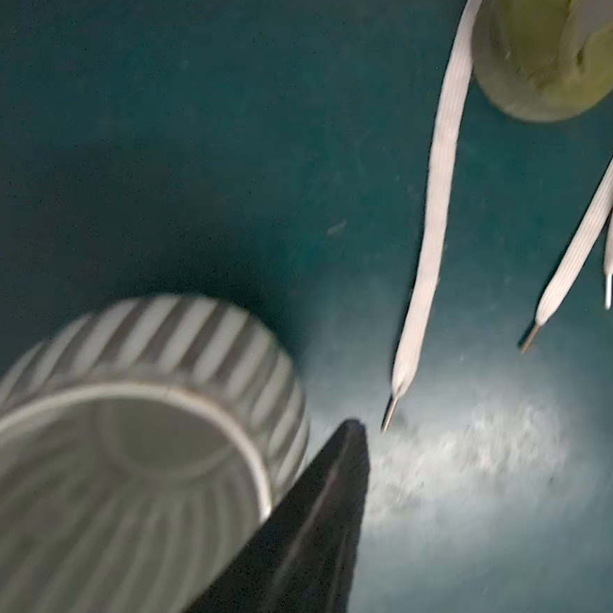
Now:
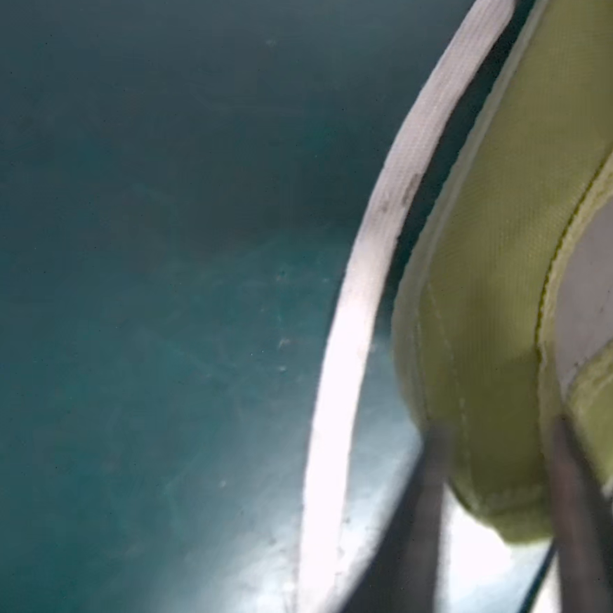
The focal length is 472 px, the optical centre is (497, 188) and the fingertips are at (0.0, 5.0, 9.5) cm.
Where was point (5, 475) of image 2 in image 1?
[277, 117]
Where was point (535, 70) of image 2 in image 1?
out of view
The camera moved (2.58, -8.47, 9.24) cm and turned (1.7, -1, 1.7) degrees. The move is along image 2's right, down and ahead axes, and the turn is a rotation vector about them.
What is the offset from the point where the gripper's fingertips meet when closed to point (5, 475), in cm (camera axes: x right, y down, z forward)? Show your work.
Same point in image 1: (277, 117)
Lens distortion: small
With the camera's turn undone = (277, 117) rotated by (-1.7, 1, -1.7) degrees = (286, 138)
Shift in y = 138 - 475 = -337 px
Pixels from centre = 138 - 188 = -50 px
Depth = (focal length * move down - pixels from centre * move ahead) / shift = (472 * (-8.47) - (-50) * 9.24) / (-337) = (-3997.84 - (-462)) / (-337) = -3535.84 / (-337) = 10.5 cm
Right of the camera ~ -11.0 cm
Down from the camera ~ 6.0 cm
From the fingertips = (right, down, depth) - fingertips = (-11.0, 6.0, 10.5) - (0.0, 5.0, 9.5) = (-11.0, 1.0, 1.0) cm
Is that point where the fingertips would close? no
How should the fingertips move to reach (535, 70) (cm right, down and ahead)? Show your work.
Same point in image 1: out of view, so can't triangulate
Estimated depth ~ 11.7 cm
Right of the camera ~ 0.9 cm
Down from the camera ~ -2.7 cm
From the fingertips = (right, down, depth) - fingertips = (0.9, -2.7, 11.7) - (0.0, 5.0, 9.5) = (0.9, -7.7, 2.2) cm
Is that point where the fingertips would close? no
